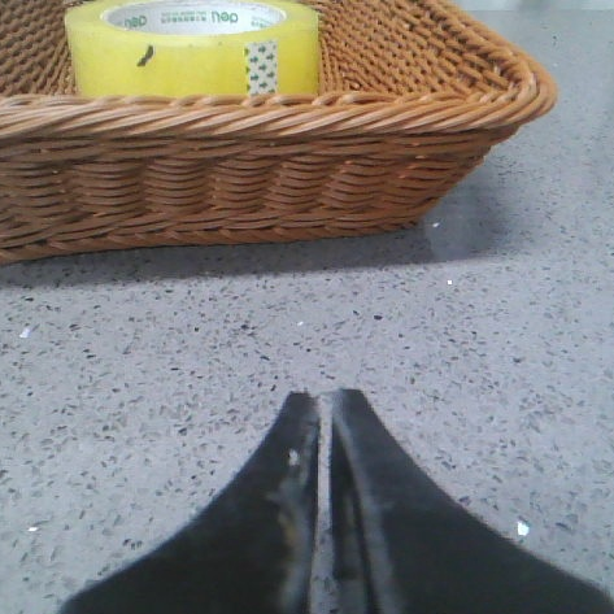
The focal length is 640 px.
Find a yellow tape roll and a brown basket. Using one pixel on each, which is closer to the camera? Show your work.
Yellow tape roll: pixel (170, 48), depth ≈ 23.9 cm
Brown basket: pixel (43, 171), depth ≈ 19.3 cm
Comparison: 19.3 < 23.9
Closer to the camera: brown basket
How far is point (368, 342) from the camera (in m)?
0.205
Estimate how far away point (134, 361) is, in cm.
19.2
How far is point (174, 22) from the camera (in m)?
0.313
